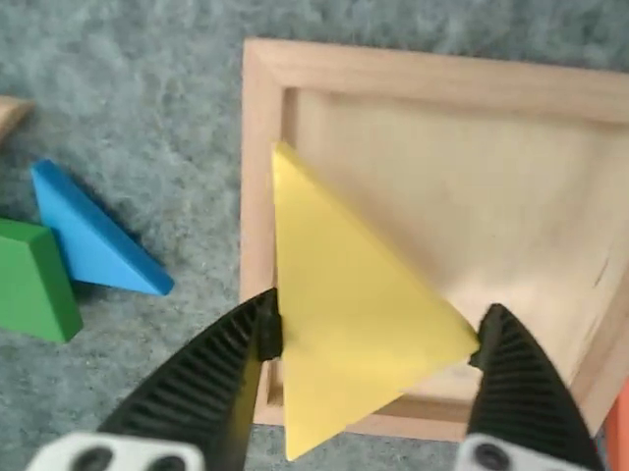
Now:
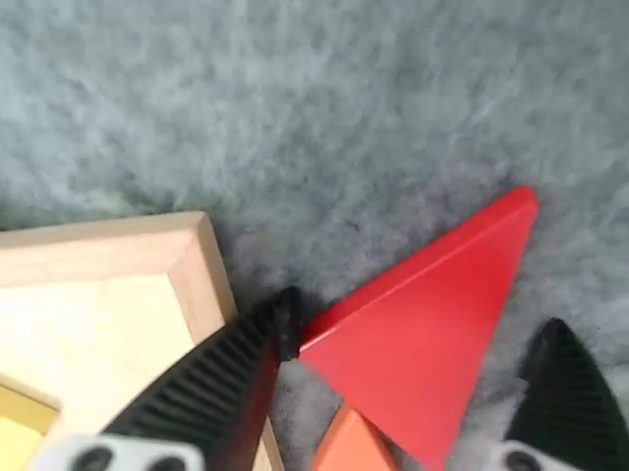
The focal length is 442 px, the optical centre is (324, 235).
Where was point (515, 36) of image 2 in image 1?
out of view
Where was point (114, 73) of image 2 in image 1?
out of view
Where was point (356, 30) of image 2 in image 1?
out of view
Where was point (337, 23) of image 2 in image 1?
out of view
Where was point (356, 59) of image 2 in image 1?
out of view
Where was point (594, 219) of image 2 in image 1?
out of view
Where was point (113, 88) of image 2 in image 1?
out of view
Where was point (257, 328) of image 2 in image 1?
on the gripper
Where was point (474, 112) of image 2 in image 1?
out of view
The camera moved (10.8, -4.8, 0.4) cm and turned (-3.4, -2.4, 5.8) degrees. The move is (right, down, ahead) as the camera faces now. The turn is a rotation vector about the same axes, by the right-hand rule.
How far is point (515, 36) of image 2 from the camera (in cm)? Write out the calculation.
Match in image 1: out of view, so can't triangulate
Depth by eye ≈ 8.4 cm
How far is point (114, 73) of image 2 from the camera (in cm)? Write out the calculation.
Match in image 1: out of view, so can't triangulate
Depth by eye ≈ 8.9 cm
